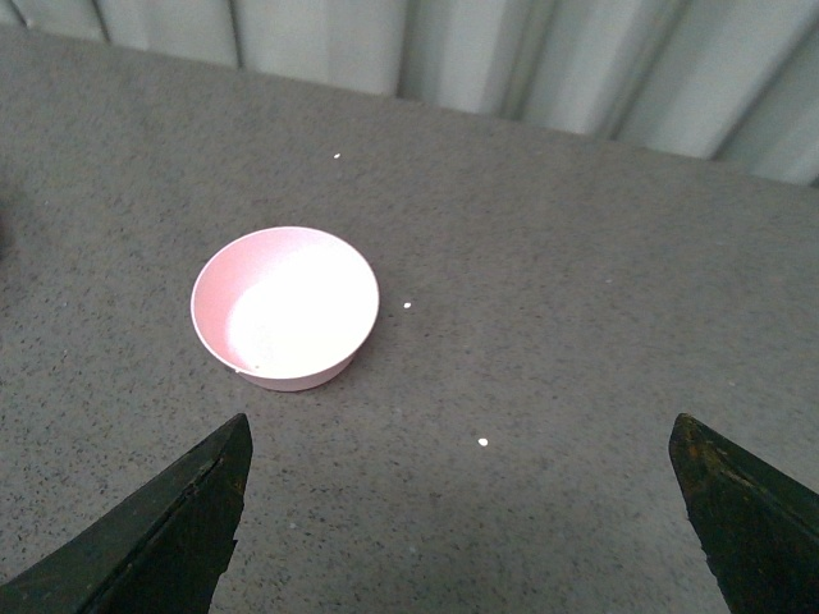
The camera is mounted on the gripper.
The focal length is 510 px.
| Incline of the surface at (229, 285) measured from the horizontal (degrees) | 75 deg |
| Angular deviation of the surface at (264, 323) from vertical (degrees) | 89 deg |
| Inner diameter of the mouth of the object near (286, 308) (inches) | 4.5 inches |
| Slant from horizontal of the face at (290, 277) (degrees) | 56 deg |
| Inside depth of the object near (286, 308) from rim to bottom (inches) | 1.7 inches |
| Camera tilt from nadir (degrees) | 36 deg |
